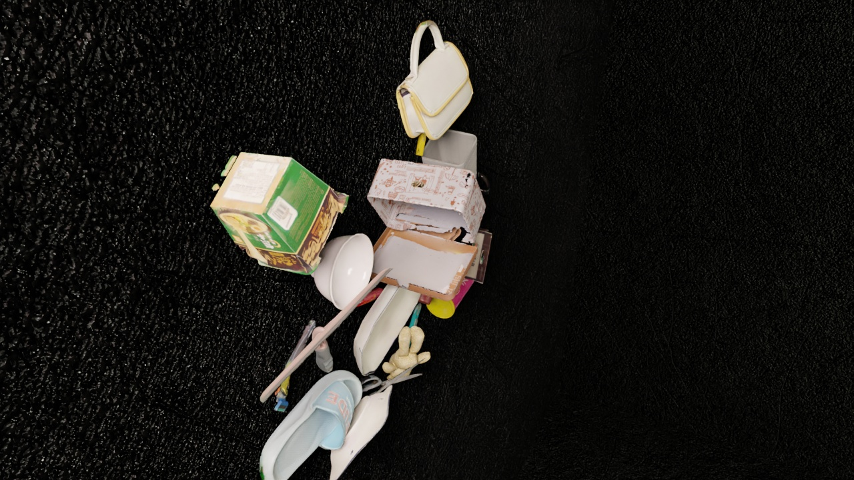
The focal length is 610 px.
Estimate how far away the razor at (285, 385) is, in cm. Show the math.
Edges: (309, 321), (278, 411)
True span across the line of sight: about 14.4 cm
Span in pixels = sqrt((309 - 278)^2 + (411 - 321)^2) = 95 px
Depth = focal length * true span / span in pixels = 610 * 14.4 / 95 = 92.5 cm
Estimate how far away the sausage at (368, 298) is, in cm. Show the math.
Edges: (359, 306), (379, 287)
True span across the line of sight: about 5.0 cm
Span in pixels = sqrt((379 - 359)^2 + (306 - 287)^2) = 28 px
Depth = focal length * true span / span in pixels = 610 * 5.0 / 28 = 108.9 cm
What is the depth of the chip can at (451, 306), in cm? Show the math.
Edges: (427, 310), (477, 280)
True span across the line of sight: about 13.7 cm
Span in pixels = sqrt((477 - 427)^2 + (310 - 280)^2) = 58 px
Depth = focal length * true span / span in pixels = 610 * 13.7 / 58 = 144.1 cm
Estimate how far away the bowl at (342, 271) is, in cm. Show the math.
Edges: (319, 291), (370, 240)
True span across the line of sight: about 11.0 cm
Span in pixels = sqrt((370 - 319)^2 + (291 - 240)^2) = 72 px
Depth = focal length * true span / span in pixels = 610 * 11.0 / 72 = 93.2 cm
